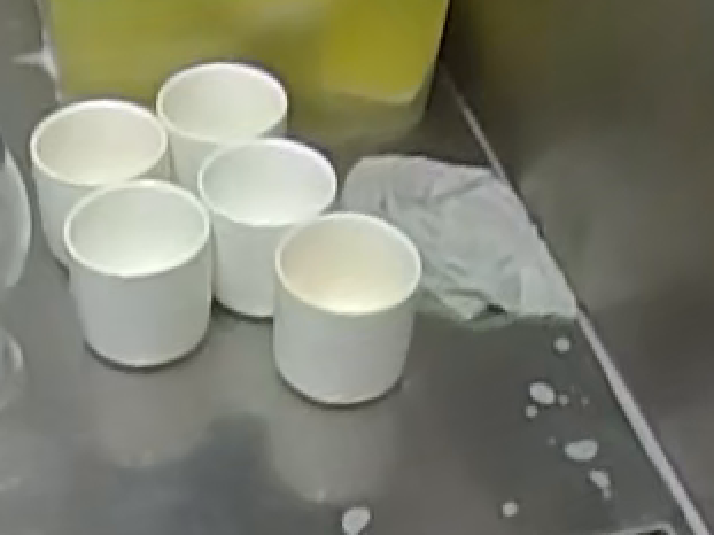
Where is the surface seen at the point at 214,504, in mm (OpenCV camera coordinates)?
(-63, 104, 614)

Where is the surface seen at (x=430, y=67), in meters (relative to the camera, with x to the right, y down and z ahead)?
(0.041, -0.112, 0.790)

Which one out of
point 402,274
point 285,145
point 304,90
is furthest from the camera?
point 304,90

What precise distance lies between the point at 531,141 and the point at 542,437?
7.40 inches

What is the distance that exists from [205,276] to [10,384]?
10.3 cm

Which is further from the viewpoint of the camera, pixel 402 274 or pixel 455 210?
pixel 455 210

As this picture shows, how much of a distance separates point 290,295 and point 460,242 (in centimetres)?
11.6

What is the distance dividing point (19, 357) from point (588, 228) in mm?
305

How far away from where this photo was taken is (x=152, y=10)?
70.1 centimetres

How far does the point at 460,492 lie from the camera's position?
2.084 ft

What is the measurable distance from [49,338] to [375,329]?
0.155m

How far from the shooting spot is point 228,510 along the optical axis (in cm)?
60.8

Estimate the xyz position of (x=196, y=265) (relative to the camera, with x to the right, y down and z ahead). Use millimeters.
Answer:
(-75, -1, 655)

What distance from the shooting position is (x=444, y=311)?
0.710 meters

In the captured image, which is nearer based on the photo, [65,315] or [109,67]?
[65,315]

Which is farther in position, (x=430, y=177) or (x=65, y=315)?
(x=430, y=177)

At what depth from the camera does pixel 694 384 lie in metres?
0.674

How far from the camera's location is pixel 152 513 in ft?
2.002

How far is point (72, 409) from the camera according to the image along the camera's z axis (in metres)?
0.650

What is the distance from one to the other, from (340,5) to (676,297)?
0.753ft

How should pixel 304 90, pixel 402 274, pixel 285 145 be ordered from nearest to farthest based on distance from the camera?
pixel 402 274
pixel 285 145
pixel 304 90

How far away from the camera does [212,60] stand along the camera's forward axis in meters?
0.730

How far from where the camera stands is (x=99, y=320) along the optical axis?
0.659 m
